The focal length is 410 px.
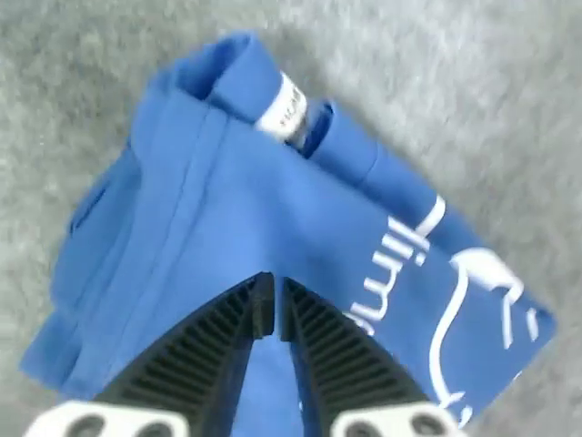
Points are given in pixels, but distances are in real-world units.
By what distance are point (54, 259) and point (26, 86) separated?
6.6cm

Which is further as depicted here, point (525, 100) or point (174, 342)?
point (525, 100)

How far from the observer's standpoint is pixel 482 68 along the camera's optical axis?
0.150 metres

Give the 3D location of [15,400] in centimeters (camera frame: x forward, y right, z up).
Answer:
(18.1, -12.7, -8.1)

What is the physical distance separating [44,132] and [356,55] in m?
0.117

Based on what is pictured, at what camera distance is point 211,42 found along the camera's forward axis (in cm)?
14.5

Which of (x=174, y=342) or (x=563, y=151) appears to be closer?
(x=174, y=342)

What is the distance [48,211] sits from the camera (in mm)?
159

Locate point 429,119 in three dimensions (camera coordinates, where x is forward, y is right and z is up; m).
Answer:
(0.155, 0.049, 0.037)

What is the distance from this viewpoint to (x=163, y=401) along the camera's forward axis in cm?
8.0

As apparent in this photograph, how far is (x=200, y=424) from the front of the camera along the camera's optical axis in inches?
3.03

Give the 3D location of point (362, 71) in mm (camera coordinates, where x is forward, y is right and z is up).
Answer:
(149, 22, 54)

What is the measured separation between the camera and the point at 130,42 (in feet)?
0.472

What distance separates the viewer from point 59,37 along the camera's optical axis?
0.468ft

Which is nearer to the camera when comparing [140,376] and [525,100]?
[140,376]

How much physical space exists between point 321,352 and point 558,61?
138 mm

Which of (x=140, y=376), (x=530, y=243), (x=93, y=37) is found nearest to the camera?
(x=140, y=376)

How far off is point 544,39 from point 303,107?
9.1 centimetres

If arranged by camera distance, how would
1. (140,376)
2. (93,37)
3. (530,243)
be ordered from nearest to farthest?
(140,376), (93,37), (530,243)

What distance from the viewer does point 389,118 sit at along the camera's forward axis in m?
0.154

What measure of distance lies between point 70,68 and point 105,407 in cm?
12.2

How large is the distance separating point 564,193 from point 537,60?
0.053 metres

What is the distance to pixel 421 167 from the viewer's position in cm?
16.0
